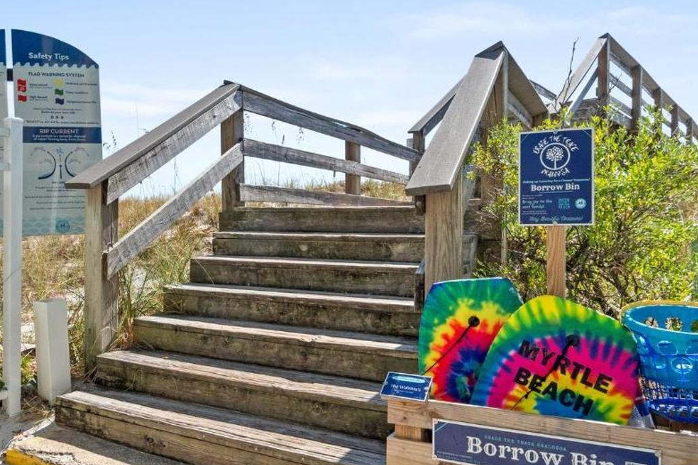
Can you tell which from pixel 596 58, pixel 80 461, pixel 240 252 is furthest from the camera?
pixel 596 58

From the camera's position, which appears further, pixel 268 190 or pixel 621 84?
pixel 621 84

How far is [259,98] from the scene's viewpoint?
4.91m

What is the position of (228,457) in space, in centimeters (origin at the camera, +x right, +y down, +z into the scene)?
(-56, 102, 297)

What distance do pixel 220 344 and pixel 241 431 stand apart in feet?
2.52

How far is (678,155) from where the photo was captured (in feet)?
10.7

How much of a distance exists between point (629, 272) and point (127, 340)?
283 centimetres

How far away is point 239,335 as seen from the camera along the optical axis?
11.9 ft

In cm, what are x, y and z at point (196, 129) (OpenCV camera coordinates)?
(-103, -69, 428)

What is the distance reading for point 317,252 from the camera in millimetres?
4421

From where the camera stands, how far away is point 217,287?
4200 millimetres

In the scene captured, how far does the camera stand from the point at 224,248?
473 centimetres

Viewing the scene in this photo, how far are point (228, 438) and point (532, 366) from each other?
1.43 m

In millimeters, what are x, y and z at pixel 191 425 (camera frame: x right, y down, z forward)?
(-748, 903, 3056)

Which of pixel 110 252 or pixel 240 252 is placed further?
pixel 240 252

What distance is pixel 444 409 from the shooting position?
7.41 feet

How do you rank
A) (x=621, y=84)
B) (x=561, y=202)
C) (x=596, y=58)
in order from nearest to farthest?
(x=561, y=202), (x=596, y=58), (x=621, y=84)

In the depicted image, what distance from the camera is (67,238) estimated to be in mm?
6732

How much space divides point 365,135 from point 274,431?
3762 mm

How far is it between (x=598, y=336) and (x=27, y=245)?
5.47 m

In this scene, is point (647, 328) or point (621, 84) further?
point (621, 84)

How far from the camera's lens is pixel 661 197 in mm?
3302

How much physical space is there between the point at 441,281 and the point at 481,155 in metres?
1.07
